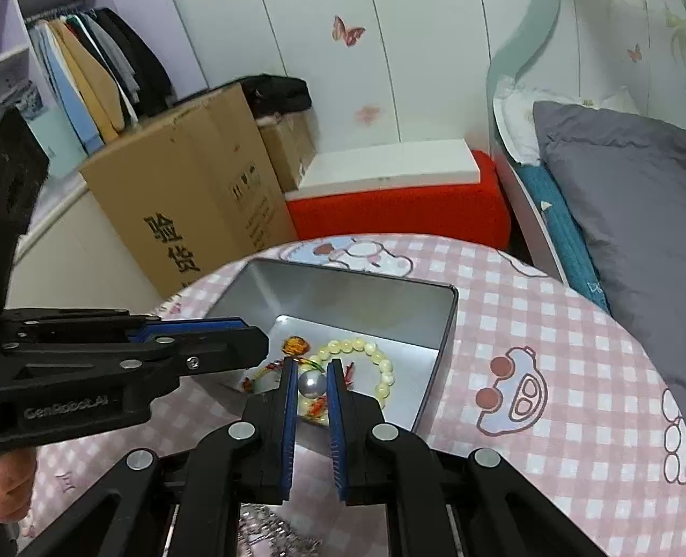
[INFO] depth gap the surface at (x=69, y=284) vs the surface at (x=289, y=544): 57 cm
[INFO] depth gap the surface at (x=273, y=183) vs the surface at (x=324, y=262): 71 cm
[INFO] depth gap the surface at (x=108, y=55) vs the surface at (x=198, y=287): 43 cm
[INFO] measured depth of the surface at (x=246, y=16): 94 cm
